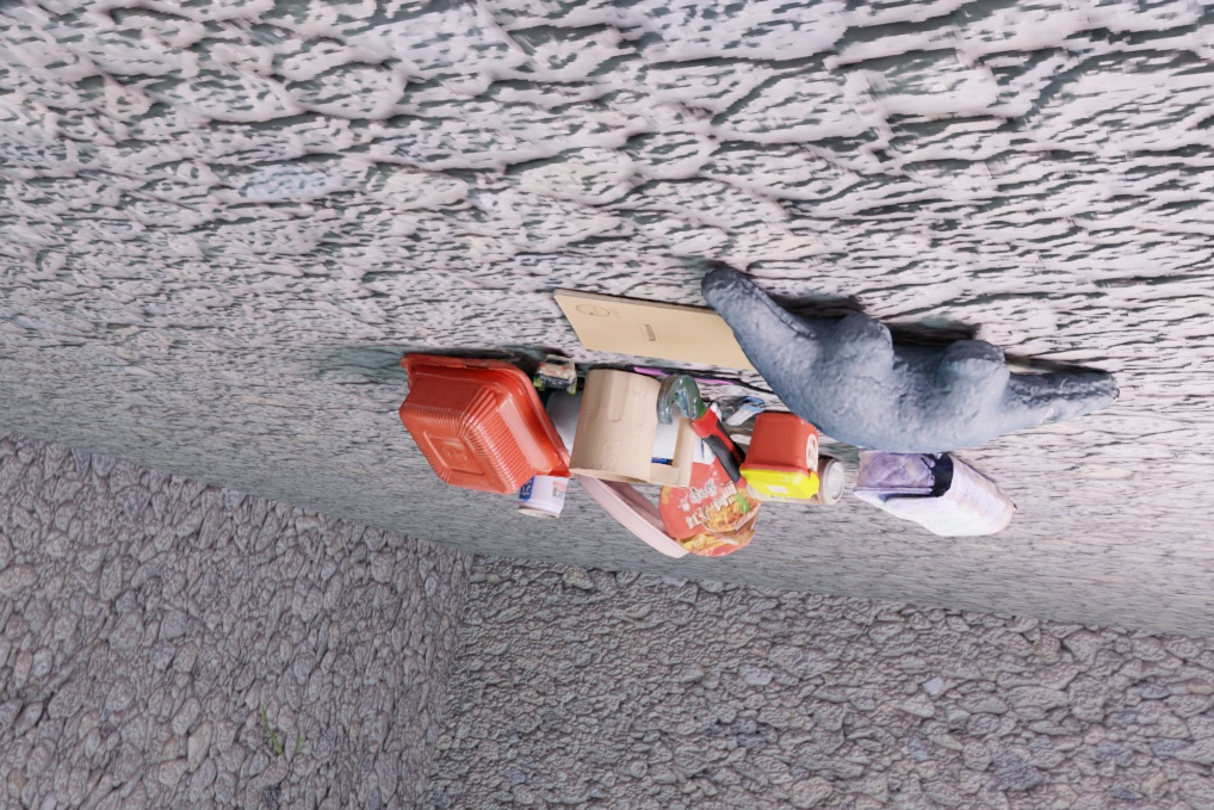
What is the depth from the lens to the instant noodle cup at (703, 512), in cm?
146.9
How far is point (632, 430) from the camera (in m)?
1.074
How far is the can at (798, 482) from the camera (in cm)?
137.8
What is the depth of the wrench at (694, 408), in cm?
112.9
